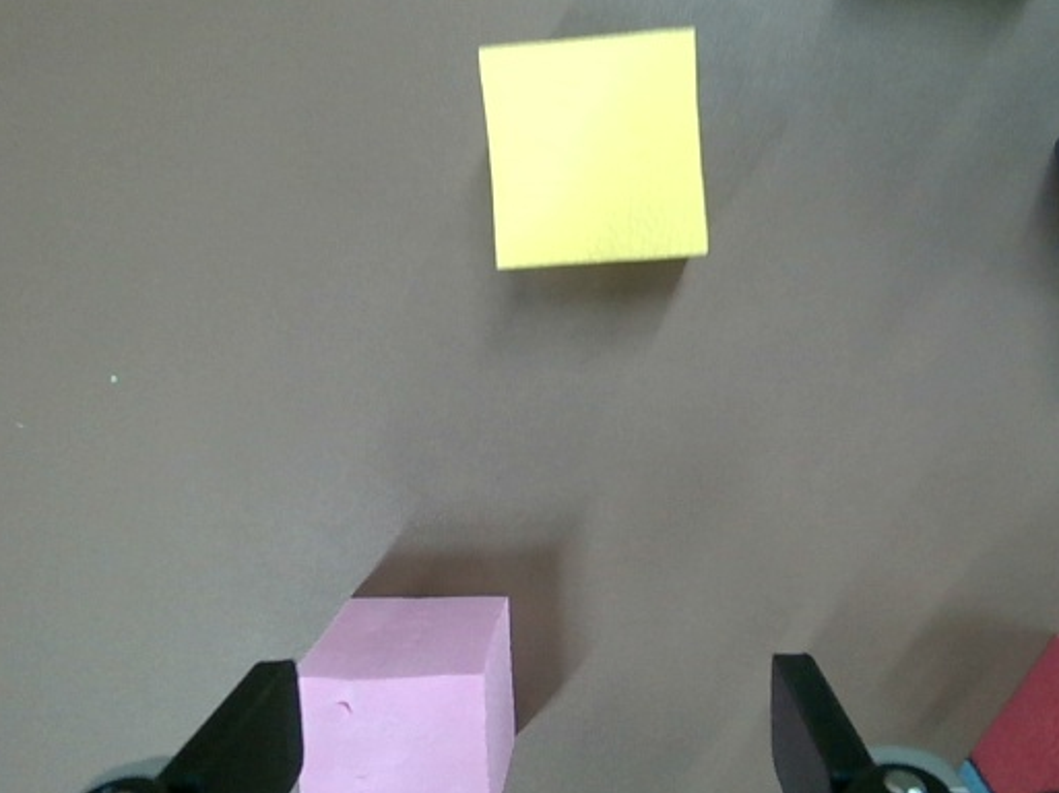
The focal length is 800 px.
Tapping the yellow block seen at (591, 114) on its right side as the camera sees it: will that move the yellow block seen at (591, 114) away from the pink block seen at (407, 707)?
no
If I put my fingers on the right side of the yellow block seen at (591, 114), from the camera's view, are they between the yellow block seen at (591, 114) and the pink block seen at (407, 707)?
no
